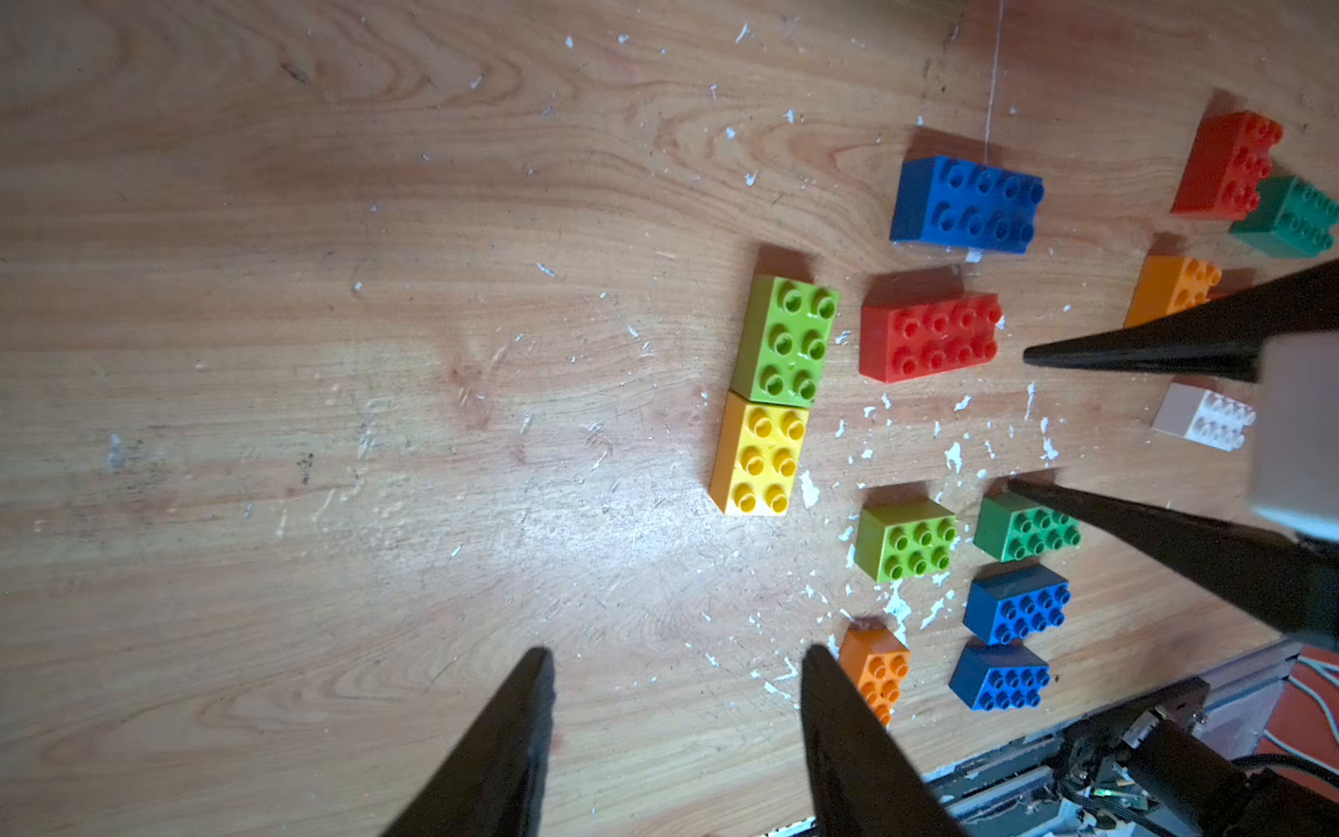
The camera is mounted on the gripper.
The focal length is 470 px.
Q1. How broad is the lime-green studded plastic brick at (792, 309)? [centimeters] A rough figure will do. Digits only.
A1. 4

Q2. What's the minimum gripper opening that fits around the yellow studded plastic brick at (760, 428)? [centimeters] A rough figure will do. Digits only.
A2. 4

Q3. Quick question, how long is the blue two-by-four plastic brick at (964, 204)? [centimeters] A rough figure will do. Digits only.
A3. 7

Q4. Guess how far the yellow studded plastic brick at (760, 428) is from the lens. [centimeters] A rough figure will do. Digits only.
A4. 20

